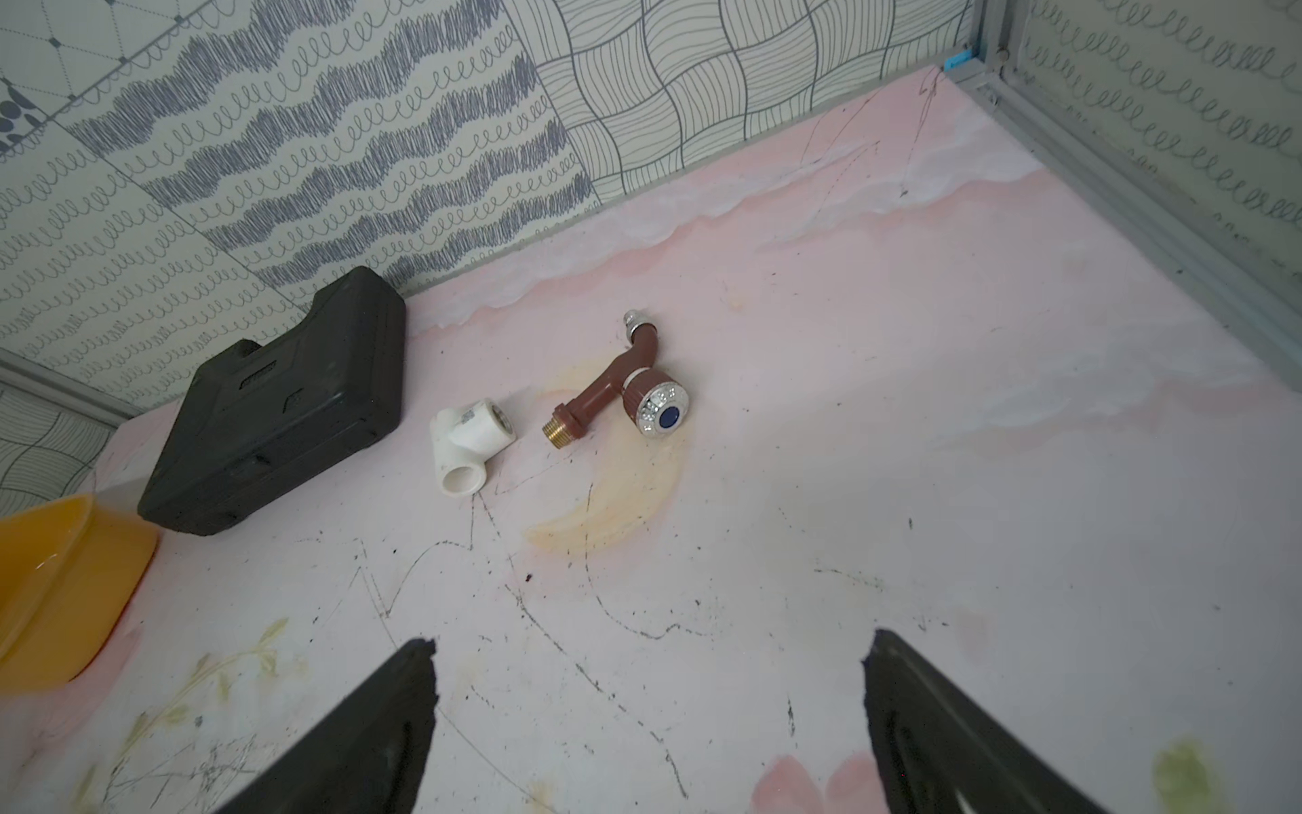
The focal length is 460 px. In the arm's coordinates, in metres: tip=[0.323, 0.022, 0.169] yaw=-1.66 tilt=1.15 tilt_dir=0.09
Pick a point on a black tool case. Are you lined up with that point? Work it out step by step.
Black tool case: at (296, 402)
Spot straight below the gripper: (766, 721)
Error right in the picture ≈ -0.349 m
Error up in the picture ≈ 0.209 m
Picture right, in the arm's axes = (cos(yaw), sin(yaw)) = (cos(-1.66), sin(-1.66)) = (-0.089, -0.996)
Picture up, in the arm's axes = (-sin(yaw), cos(yaw)) = (0.996, -0.089)
Move = error right * picture right + error up * picture up = -0.349 * (-0.089, -0.996) + 0.209 * (0.996, -0.089) = (0.239, 0.329) m
New position = tip + move = (0.323, 0.022) + (0.239, 0.329) = (0.562, 0.351) m
Distance to move = sqrt(0.239^2 + 0.329^2) = 0.407 m
Lined up (within 0.02 m)? 0.407 >= 0.02, so no
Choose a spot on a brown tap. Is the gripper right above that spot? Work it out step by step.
Brown tap: at (653, 394)
Spot straight below the gripper: (766, 721)
Error right in the picture ≈ -0.039 m
Error up in the picture ≈ 0.155 m
Picture right, in the arm's axes = (cos(yaw), sin(yaw)) = (cos(-1.66), sin(-1.66)) = (-0.089, -0.996)
Picture up, in the arm's axes = (-sin(yaw), cos(yaw)) = (0.996, -0.089)
Move = error right * picture right + error up * picture up = -0.039 * (-0.089, -0.996) + 0.155 * (0.996, -0.089) = (0.158, 0.025) m
New position = tip + move = (0.323, 0.022) + (0.158, 0.025) = (0.481, 0.047) m
Distance to move = sqrt(0.158^2 + 0.025^2) = 0.160 m
Lined up (within 0.02 m)? 0.160 >= 0.02, so no
